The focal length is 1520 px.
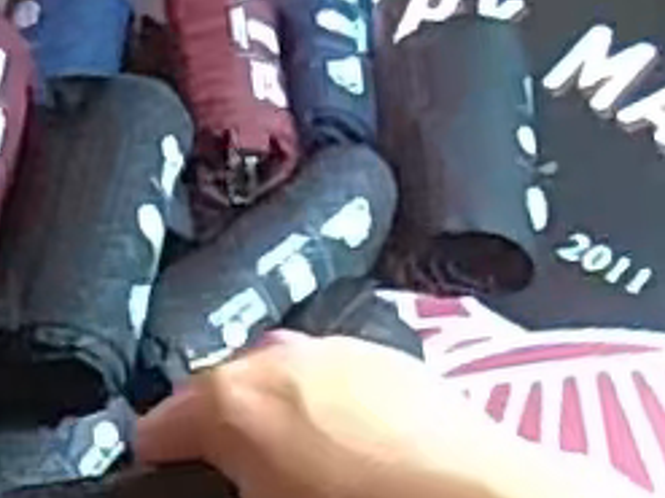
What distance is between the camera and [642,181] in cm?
78.6

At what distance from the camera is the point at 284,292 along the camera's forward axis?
677 mm

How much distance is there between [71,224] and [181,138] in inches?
3.03

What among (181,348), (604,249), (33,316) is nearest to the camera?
(33,316)

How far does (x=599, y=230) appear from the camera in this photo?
0.765 meters

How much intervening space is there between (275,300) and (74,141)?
11.4 cm

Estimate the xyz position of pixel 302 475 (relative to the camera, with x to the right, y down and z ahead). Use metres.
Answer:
(-0.008, 0.064, 0.432)

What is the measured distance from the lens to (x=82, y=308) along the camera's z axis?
0.601 metres

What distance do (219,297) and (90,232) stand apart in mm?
81

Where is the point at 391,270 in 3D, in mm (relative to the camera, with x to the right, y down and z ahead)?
(29, 10, 744)

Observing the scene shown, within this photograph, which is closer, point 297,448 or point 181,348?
point 297,448

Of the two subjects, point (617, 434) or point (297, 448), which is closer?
point (297, 448)

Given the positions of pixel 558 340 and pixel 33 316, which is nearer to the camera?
pixel 33 316

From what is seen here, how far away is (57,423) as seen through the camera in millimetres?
634

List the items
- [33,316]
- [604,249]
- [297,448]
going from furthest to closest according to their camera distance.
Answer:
[604,249], [33,316], [297,448]

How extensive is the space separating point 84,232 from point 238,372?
0.185 metres

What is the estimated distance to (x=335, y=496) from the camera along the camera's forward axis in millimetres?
428

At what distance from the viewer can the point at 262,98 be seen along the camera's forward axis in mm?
705

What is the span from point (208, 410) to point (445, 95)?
336 millimetres

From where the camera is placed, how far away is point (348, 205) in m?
0.695

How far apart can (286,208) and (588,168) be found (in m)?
0.175

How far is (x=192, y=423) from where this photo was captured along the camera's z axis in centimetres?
45.8

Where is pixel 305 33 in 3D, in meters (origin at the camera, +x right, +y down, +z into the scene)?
(-0.014, -0.109, 0.768)
